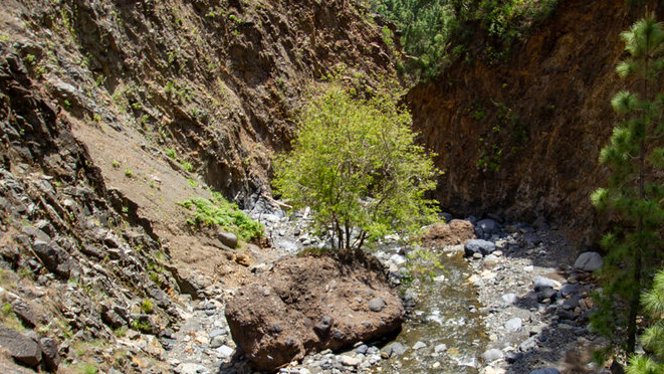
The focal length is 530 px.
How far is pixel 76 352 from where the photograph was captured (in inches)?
361

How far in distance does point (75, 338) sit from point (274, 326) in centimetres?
358

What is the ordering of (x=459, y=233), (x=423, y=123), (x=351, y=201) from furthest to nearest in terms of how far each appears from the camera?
(x=423, y=123)
(x=459, y=233)
(x=351, y=201)

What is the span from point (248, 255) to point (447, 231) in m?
8.33

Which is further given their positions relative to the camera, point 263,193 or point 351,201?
point 263,193

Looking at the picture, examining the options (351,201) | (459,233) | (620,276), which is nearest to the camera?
(620,276)

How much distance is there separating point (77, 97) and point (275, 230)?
8.17 m

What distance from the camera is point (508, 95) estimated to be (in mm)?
22900

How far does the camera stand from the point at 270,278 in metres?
12.2

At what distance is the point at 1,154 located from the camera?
10.7 meters

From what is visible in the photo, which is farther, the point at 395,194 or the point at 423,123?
the point at 423,123

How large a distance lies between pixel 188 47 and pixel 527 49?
13920 millimetres

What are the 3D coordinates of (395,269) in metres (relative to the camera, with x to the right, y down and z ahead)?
(2.23, 2.79, 17.16)

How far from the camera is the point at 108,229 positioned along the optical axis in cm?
1231

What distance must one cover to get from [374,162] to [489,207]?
1106 centimetres

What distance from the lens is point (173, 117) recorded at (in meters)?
20.4

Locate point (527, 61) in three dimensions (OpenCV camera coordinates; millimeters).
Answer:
(8513, -5277, 21960)

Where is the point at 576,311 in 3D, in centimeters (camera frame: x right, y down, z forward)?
(632, 319, 1256)

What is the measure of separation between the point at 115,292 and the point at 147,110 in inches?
379

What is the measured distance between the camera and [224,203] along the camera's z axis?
62.4 feet

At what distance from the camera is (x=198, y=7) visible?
24096mm

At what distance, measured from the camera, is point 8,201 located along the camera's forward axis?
400 inches

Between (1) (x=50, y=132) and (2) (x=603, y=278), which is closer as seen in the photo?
(2) (x=603, y=278)
